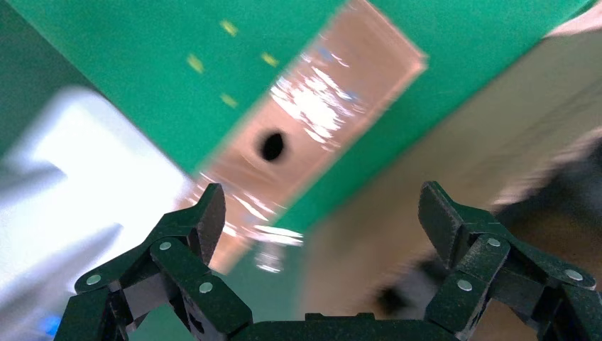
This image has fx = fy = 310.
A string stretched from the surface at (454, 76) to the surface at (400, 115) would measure 6.5 centimetres.
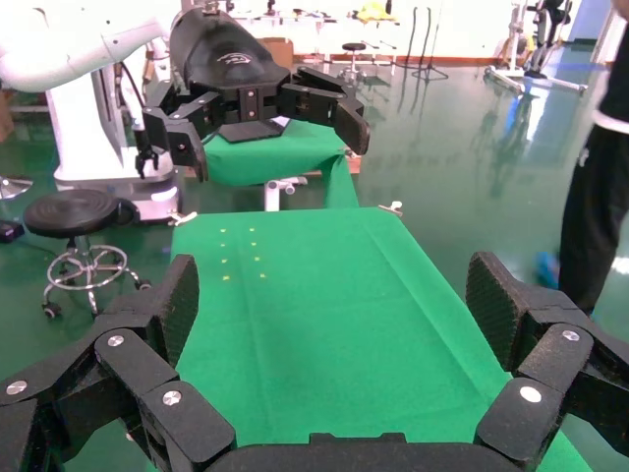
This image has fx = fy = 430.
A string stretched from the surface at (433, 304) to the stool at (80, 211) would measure 118.5 centimetres.
